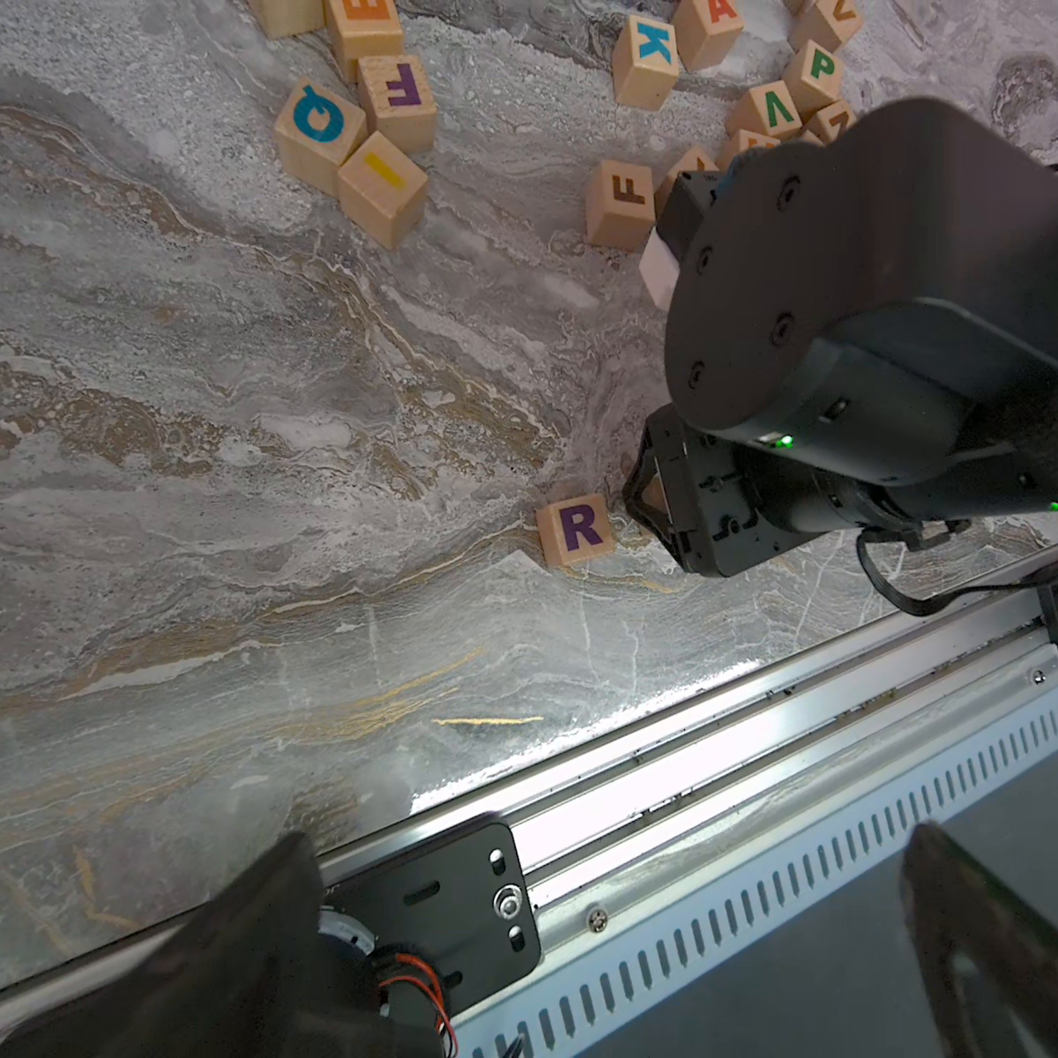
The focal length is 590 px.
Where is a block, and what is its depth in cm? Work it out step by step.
Location: (383, 182)
Endpoints: (355, 221), (410, 159)
Apparent span = sqrt((410 - 355)**2 + (221 - 159)**2) = 83 px
Actual span ~ 3.8 cm
Distance from the camera = focal length * actual span / apparent span = 590 * 3.8 / 83 = 27.0 cm
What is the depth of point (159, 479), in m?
0.258
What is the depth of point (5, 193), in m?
0.249
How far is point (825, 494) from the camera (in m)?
0.216
